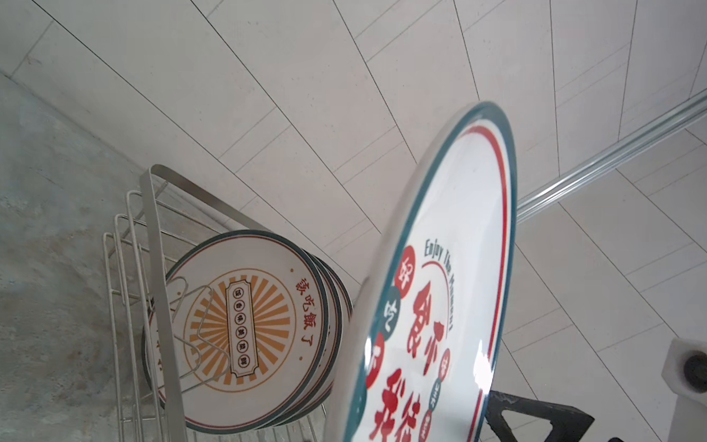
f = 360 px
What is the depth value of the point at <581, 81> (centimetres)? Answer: 69.1 cm
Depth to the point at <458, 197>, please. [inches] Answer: 6.6 in
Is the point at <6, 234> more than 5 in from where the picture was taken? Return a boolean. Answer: True
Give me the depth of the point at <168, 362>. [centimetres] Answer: 21.2 cm
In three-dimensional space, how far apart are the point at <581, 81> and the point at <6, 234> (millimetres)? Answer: 832 mm
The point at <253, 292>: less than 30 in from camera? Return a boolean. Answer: True
